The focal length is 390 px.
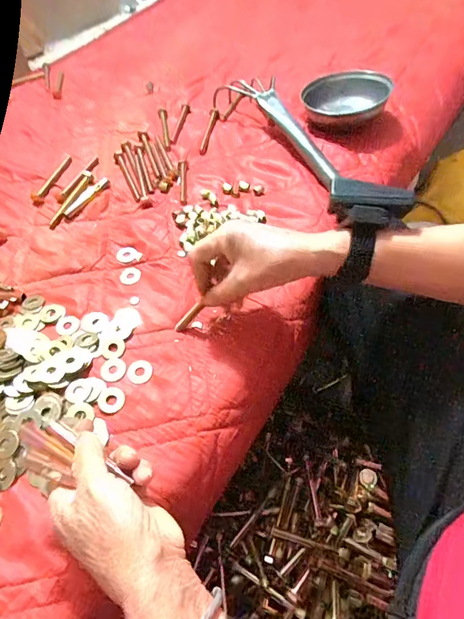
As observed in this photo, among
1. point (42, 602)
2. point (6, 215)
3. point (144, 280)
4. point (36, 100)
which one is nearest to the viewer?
point (42, 602)

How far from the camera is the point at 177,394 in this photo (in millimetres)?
379

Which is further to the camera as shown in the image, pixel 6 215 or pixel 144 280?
pixel 6 215

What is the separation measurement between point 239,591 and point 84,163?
637mm

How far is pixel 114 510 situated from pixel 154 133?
562mm

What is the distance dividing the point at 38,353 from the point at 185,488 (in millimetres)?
199

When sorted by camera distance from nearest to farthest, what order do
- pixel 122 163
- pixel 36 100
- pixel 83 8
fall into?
1. pixel 122 163
2. pixel 36 100
3. pixel 83 8

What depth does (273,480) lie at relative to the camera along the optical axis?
574 mm

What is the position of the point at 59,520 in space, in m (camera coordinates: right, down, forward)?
(-0.111, 0.136, 0.250)

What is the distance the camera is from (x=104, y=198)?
549mm

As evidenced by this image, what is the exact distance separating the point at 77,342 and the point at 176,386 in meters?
0.118

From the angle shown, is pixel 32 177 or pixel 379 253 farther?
pixel 32 177

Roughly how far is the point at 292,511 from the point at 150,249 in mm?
393

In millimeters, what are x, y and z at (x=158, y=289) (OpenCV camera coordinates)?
(-85, -23, 452)

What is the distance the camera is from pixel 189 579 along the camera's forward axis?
0.238 metres

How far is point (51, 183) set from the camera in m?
0.561

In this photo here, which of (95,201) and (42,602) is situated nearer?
(42,602)

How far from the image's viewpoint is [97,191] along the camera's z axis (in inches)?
21.79

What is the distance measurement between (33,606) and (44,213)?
1.456 ft

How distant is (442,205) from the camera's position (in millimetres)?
928

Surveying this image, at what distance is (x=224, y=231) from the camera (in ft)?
1.189

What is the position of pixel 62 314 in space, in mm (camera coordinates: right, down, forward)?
(-190, 5, 435)

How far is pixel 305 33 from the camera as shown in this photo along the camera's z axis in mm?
1055
